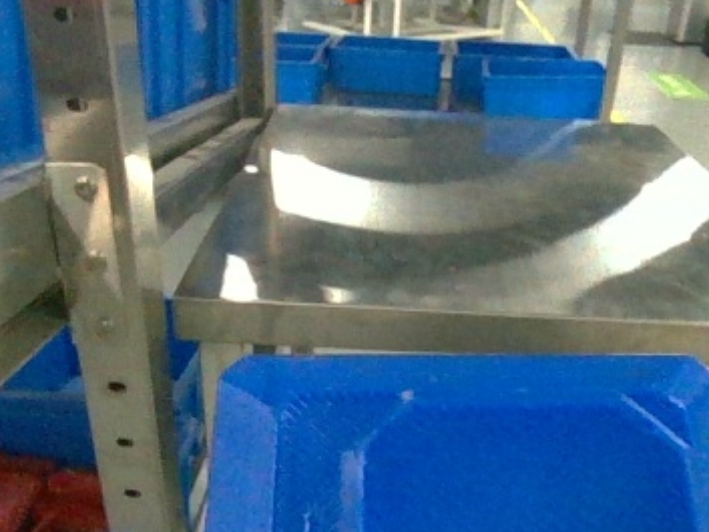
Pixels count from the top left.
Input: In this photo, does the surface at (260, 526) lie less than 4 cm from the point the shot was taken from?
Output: No.
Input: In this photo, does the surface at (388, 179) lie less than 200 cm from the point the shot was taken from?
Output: Yes.
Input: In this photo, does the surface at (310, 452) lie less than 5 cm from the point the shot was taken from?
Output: No.
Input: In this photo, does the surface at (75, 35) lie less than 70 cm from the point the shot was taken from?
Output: Yes.
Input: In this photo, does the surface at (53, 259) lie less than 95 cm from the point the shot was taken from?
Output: Yes.
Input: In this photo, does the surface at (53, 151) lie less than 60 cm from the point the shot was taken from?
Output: Yes.
